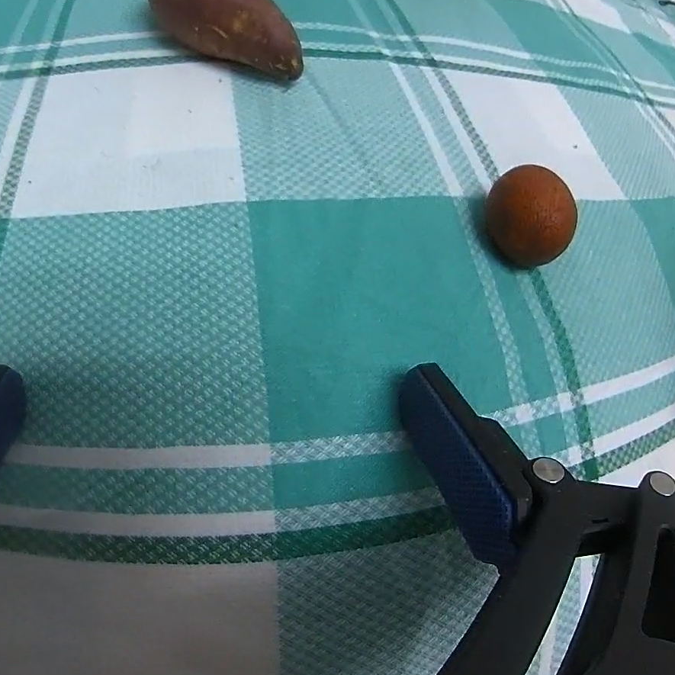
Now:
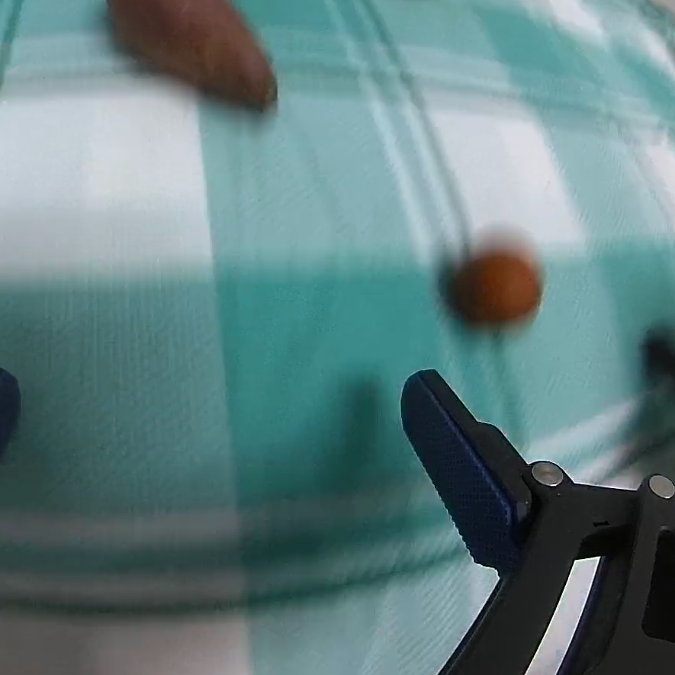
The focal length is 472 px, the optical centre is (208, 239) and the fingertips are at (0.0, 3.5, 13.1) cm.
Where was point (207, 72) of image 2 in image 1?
[238, 47]
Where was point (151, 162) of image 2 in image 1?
[187, 126]
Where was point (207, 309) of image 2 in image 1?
[240, 242]
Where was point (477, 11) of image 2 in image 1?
[493, 4]
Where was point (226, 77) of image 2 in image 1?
[254, 49]
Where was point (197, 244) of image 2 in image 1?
[231, 189]
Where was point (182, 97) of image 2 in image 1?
[216, 74]
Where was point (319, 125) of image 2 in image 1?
[348, 96]
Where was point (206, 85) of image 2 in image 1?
[238, 63]
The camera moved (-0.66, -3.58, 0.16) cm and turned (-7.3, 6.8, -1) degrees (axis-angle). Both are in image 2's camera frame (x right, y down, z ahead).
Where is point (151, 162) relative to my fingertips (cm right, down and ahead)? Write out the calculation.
Match in image 1: (187, 126)
Lens distortion: small
With the camera's turn undone = (187, 126) rotated by (7.3, -6.8, 1) degrees = (131, 57)
Shift in y = 57 - 162 = -105 px
Pixels from centre = 57 - 239 = -182 px
Depth = (focal length * move down - pixels from centre * move ahead) / shift = (472 * (-3.58) - (-182) * 0.16) / (-105) = (-1689.76 - (-29.12)) / (-105) = -1660.64 / (-105) = 15.8 cm
Right of the camera = (x - centre x) * depth / focal length = (151 - 208) * 15.8 / 472 = -1.9 cm
Down from the camera = (y - centre y) * depth / focal length = (162 - 239) * 15.8 / 472 = -2.6 cm
From the fingertips = (right, down, depth) - fingertips = (-1.9, -2.6, 15.8) - (0.0, 3.5, 13.1) = (-1.9, -6.1, 2.7) cm
If I closed now, would that point be between the fingertips? no
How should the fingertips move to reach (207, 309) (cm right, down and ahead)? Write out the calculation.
Match in image 1: (240, 242)
Lens distortion: small
With the camera's turn undone = (240, 242) rotated by (7.3, -6.8, 1) degrees = (184, 182)
Shift in y = 182 - 309 = -127 px
Pixels from centre = 182 - 239 = -57 px
Depth = (focal length * move down - pixels from centre * move ahead) / shift = (472 * (-3.58) - (-57) * 0.16) / (-127) = (-1689.76 - (-9.12)) / (-127) = -1680.64 / (-127) = 13.2 cm
Right of the camera = (x - centre x) * depth / focal length = (207 - 208) * 13.2 / 472 = 0.0 cm
Down from the camera = (y - centre y) * depth / focal length = (309 - 239) * 13.2 / 472 = 2.0 cm
From the fingertips = (right, down, depth) - fingertips = (0.0, 2.0, 13.2) - (0.0, 3.5, 13.1) = (0.0, -1.5, 0.1) cm
If I closed now, would that point be between the fingertips? maybe
